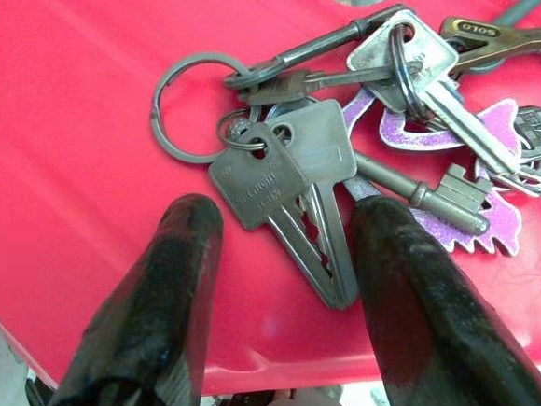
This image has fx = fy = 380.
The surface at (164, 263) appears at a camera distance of 66 mm.
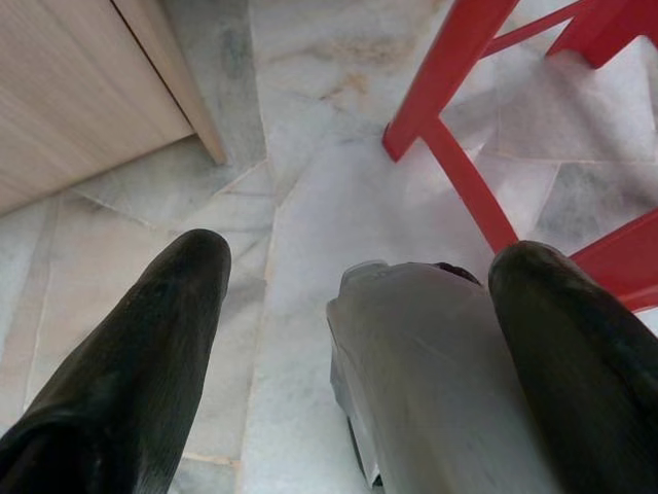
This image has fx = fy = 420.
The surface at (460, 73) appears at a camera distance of 384 mm.
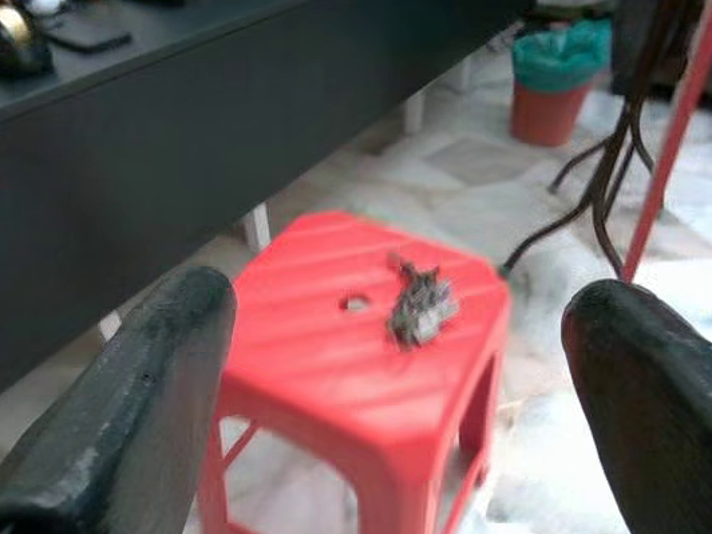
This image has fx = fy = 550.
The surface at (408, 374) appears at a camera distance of 491 mm.
